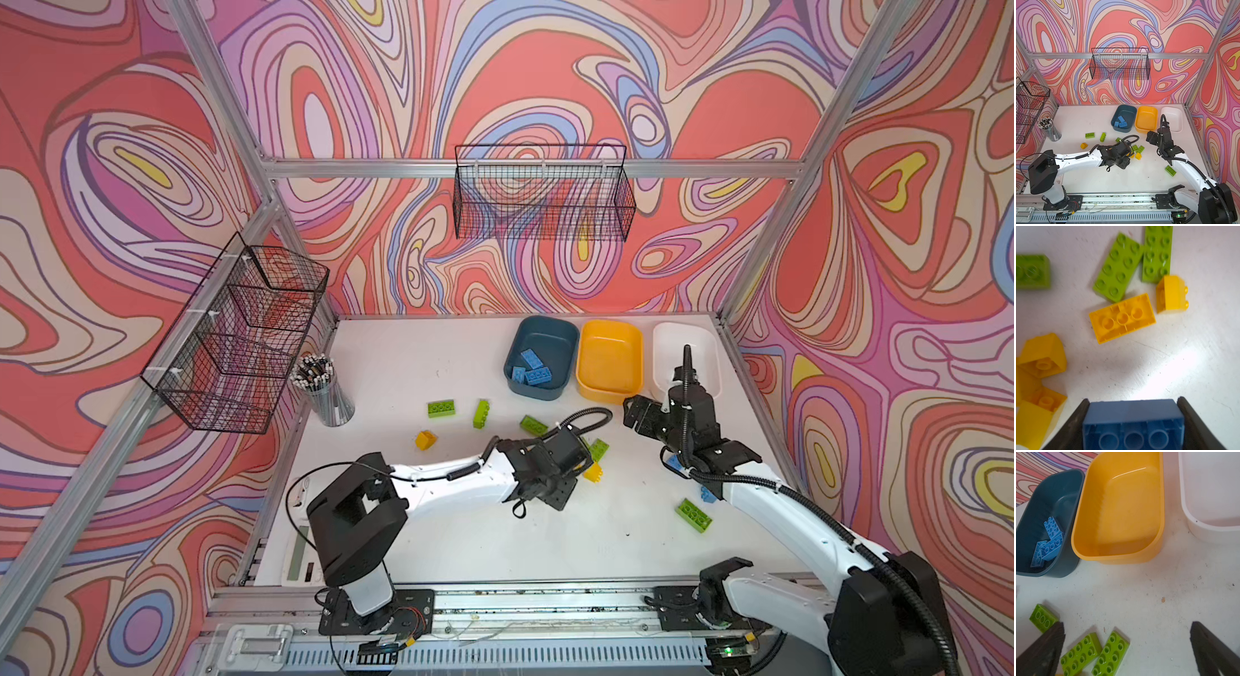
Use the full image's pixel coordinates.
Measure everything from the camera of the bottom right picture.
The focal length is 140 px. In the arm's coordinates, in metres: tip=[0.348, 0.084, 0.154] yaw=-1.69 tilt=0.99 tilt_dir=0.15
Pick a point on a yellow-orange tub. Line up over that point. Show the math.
Yellow-orange tub: pixel (1097, 509)
Where the gripper would land: (1159, 626)
Gap right in the image ≈ -0.110 m
Gap up in the image ≈ 0.221 m
Image right, in the arm's axes = (cos(yaw), sin(yaw)) = (cos(-1.69), sin(-1.69)) = (-0.119, -0.993)
Image up, in the arm's axes = (-sin(yaw), cos(yaw)) = (0.993, -0.119)
Move = gap right * image right + gap up * image up = -0.110 * (-0.119, -0.993) + 0.221 * (0.993, -0.119) = (0.233, 0.083) m
Target = tip + move = (0.348, 0.084) + (0.233, 0.083) = (0.581, 0.167) m
Distance to move = sqrt(0.233^2 + 0.083^2) = 0.247 m
Lined up before the move (within 0.02 m)? 0.247 >= 0.02, so no
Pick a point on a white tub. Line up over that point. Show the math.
White tub: pixel (1216, 487)
Where the gripper would land: (1159, 626)
Gap right in the image ≈ 0.127 m
Gap up in the image ≈ 0.208 m
Image right, in the arm's axes = (cos(yaw), sin(yaw)) = (cos(-1.69), sin(-1.69)) = (-0.119, -0.993)
Image up, in the arm's axes = (-sin(yaw), cos(yaw)) = (0.993, -0.119)
Move = gap right * image right + gap up * image up = 0.127 * (-0.119, -0.993) + 0.208 * (0.993, -0.119) = (0.191, -0.151) m
Target = tip + move = (0.348, 0.084) + (0.191, -0.151) = (0.539, -0.067) m
Distance to move = sqrt(0.191^2 + (-0.151)^2) = 0.243 m
Lined up before the move (within 0.02 m)? 0.243 >= 0.02, so no
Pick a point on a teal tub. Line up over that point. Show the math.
Teal tub: pixel (1033, 498)
Where the gripper would land: (1159, 626)
Gap right in the image ≈ -0.278 m
Gap up in the image ≈ 0.277 m
Image right, in the arm's axes = (cos(yaw), sin(yaw)) = (cos(-1.69), sin(-1.69)) = (-0.119, -0.993)
Image up, in the arm's axes = (-sin(yaw), cos(yaw)) = (0.993, -0.119)
Move = gap right * image right + gap up * image up = -0.278 * (-0.119, -0.993) + 0.277 * (0.993, -0.119) = (0.308, 0.243) m
Target = tip + move = (0.348, 0.084) + (0.308, 0.243) = (0.656, 0.327) m
Distance to move = sqrt(0.308^2 + 0.243^2) = 0.392 m
Lined up before the move (within 0.02 m)? 0.392 >= 0.02, so no
